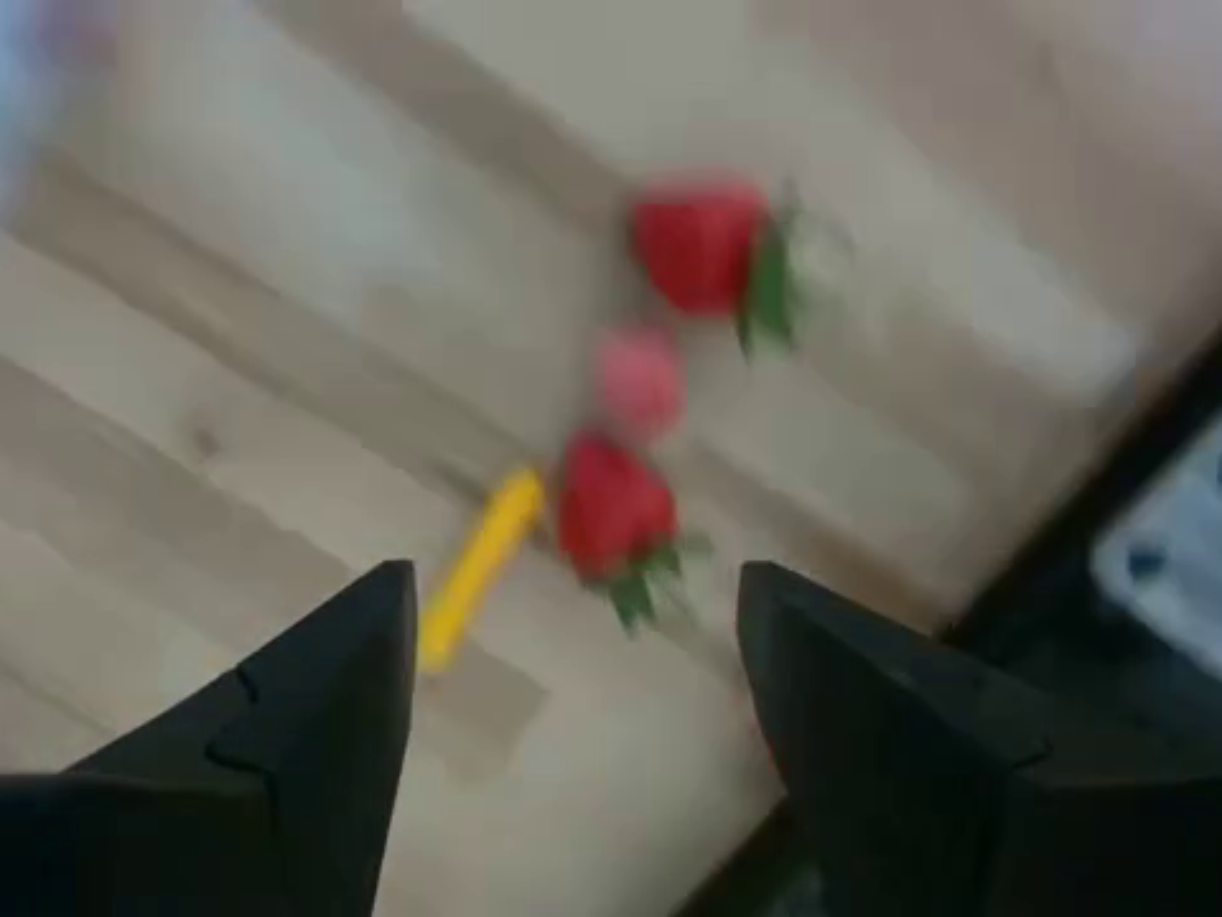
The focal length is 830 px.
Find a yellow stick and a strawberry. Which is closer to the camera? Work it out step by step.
Yellow stick: pixel (510, 518), depth ≈ 22.5 cm
Strawberry: pixel (709, 225), depth ≈ 18.6 cm
Depths: 18.6 < 22.5
Closer to the camera: strawberry
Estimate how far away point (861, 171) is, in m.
0.206
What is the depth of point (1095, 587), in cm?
21.3
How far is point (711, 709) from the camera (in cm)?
25.3
